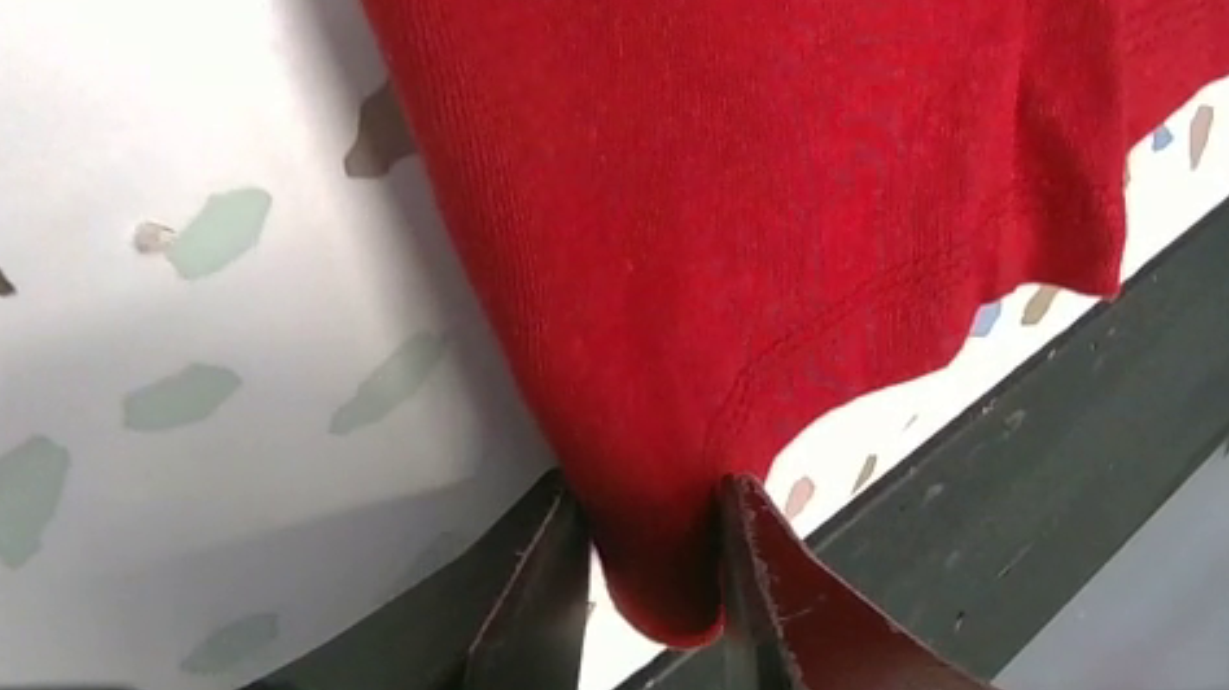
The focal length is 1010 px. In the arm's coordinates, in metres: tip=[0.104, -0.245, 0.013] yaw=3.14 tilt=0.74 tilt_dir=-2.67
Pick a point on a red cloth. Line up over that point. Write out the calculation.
Red cloth: pixel (789, 9)
Going straight down, the gripper lands at: (650, 489)
Error right in the image ≈ 0.029 m
Error up in the image ≈ 0.064 m
Image right, in the arm's axes = (cos(yaw), sin(yaw)) = (cos(3.14), sin(3.14)) = (-1.000, 0.002)
Image up, in the arm's axes = (-sin(yaw), cos(yaw)) = (-0.002, -1.000)
Move = error right × image right + error up × image up = 0.029 × (-1.000, 0.002) + 0.064 × (-0.002, -1.000) = (-0.029, -0.064) m
Goal = tip + move = (0.104, -0.245) + (-0.029, -0.064) = (0.075, -0.309) m
Distance to move = √((-0.029)² + (-0.064)²) = 0.070 m
Lined up already (within 0.02 m)? 0.070 ≥ 0.02, so no
